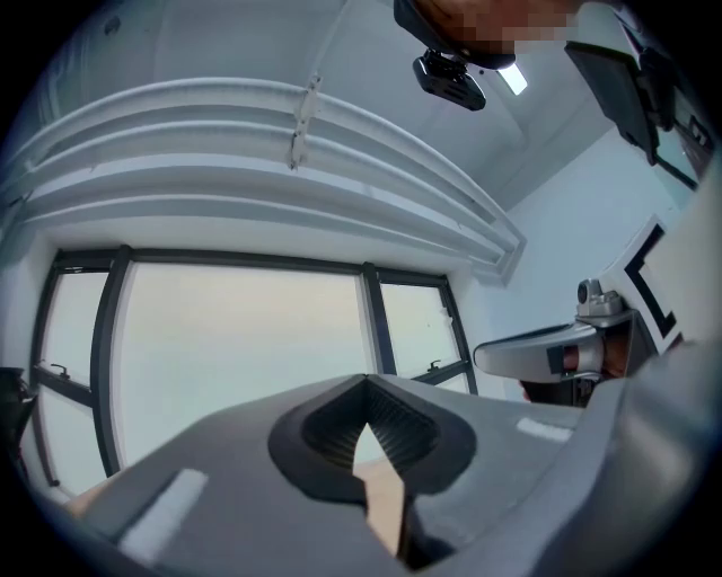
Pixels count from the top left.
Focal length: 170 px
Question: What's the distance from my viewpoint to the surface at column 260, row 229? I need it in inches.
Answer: 29.0 in

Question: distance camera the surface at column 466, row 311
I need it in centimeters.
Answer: 140.3 cm

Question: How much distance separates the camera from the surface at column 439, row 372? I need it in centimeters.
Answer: 114.2 cm

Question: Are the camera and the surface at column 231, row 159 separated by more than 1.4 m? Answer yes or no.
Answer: no

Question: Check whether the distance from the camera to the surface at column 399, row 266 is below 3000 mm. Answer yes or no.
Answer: yes

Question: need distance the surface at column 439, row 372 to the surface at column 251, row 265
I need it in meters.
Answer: 1.471 m

